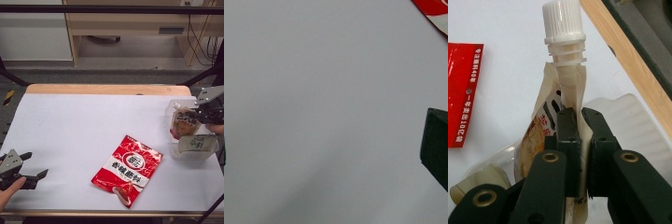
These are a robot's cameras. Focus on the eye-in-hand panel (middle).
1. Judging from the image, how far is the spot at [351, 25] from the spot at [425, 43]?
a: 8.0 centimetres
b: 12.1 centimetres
a: 8.0 centimetres
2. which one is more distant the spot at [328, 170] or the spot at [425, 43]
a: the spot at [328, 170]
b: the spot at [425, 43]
b: the spot at [425, 43]
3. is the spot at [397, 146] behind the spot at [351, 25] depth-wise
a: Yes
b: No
b: No
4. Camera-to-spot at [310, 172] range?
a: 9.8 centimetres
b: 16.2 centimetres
b: 16.2 centimetres
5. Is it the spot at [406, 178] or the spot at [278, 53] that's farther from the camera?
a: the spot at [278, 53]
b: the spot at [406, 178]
a: the spot at [278, 53]
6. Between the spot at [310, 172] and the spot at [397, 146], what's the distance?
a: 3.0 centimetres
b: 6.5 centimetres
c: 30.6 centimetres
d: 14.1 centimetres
b: 6.5 centimetres
